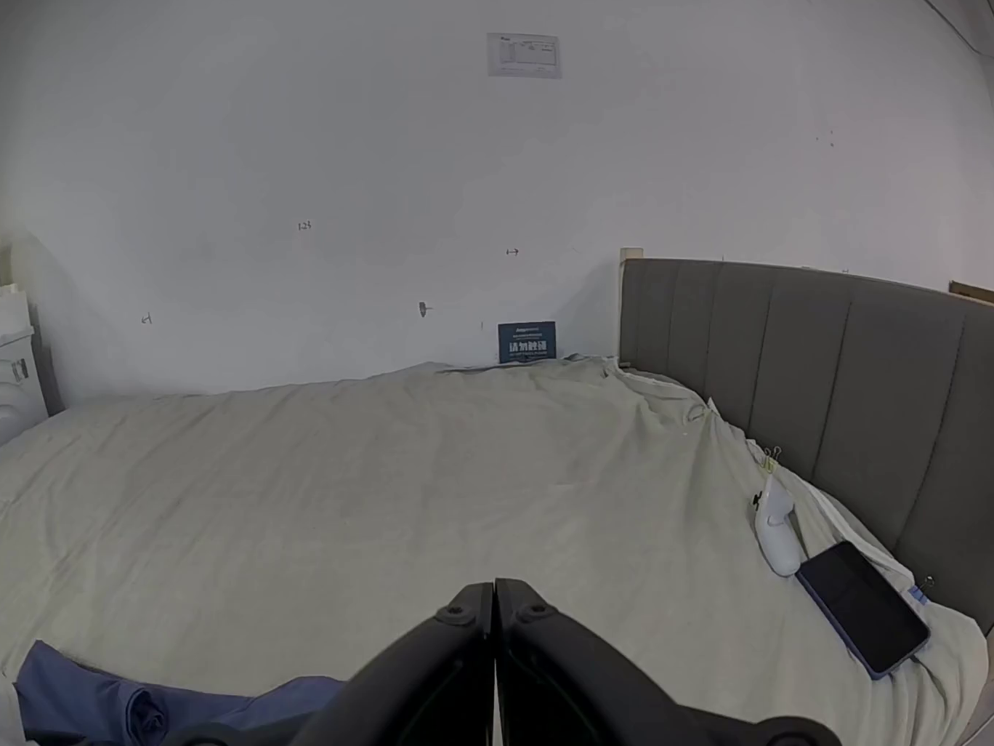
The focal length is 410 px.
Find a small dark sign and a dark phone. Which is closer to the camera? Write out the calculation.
Small dark sign: at (518, 341), depth ~ 124.8 cm
Dark phone: at (828, 585), depth ~ 30.9 cm
Comparison: 30.9 < 124.8
Answer: dark phone
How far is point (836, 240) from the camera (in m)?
1.271
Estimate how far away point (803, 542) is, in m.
0.374
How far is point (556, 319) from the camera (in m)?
1.241
